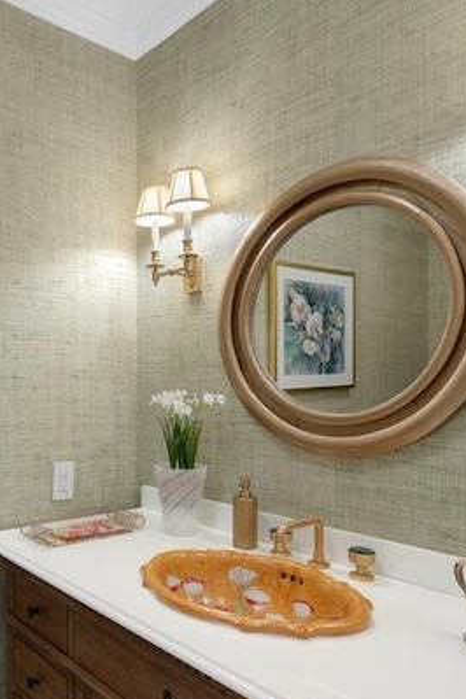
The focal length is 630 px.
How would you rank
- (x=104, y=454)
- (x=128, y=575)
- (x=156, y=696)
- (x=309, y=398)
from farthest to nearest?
(x=104, y=454) → (x=309, y=398) → (x=128, y=575) → (x=156, y=696)

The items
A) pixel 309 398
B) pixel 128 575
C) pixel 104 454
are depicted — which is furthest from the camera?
pixel 104 454

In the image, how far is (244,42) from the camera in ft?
6.46

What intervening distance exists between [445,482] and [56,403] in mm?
1167

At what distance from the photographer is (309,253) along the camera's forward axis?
5.84 feet

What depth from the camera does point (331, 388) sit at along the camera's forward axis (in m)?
1.69

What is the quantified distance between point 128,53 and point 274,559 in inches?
71.5

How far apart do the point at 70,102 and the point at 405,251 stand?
4.06 feet

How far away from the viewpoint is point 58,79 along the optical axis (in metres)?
2.07

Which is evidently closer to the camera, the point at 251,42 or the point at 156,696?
the point at 156,696

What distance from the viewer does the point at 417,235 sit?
156 cm

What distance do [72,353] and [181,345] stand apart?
1.20 feet

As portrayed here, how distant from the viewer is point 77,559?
156 cm

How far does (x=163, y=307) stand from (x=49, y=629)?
1109 mm

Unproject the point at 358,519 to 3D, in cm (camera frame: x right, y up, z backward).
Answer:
(29, -43, -161)

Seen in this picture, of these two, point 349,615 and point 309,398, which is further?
point 309,398

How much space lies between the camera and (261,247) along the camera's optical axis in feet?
6.15

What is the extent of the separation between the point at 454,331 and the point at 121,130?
4.61 ft

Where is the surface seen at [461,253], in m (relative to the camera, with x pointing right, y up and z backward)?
(0.46, 0.20, -1.49)

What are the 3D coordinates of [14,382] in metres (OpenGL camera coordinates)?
(-0.70, -0.11, -1.89)

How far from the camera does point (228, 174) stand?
199 cm

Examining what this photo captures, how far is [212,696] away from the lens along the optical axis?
3.58 feet
